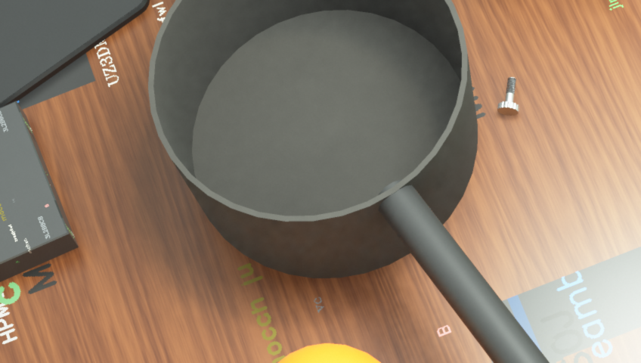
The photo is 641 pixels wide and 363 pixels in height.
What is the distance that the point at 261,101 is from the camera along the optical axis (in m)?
1.316

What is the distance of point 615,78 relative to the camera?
4.247 ft

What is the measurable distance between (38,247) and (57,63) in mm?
120

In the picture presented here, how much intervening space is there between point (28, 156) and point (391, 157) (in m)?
0.204

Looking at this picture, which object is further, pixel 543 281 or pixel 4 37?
pixel 4 37

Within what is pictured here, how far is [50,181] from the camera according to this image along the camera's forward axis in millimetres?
1308

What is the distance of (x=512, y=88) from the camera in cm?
129.3

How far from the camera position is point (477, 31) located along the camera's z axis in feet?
4.323

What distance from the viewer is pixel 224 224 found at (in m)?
1.247

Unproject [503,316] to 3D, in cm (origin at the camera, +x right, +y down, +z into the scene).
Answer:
(9.0, 6.6, 113.6)

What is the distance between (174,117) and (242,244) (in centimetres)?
7.9

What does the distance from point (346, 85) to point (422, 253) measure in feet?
0.574

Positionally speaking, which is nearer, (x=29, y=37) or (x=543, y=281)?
(x=543, y=281)

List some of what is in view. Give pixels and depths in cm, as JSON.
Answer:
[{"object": "bolt", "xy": [509, 103], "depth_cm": 128.5}]

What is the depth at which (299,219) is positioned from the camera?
118.7 centimetres

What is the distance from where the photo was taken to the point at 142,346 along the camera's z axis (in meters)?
1.276

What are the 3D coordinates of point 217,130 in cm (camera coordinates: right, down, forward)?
(-5.8, -2.9, 131.4)
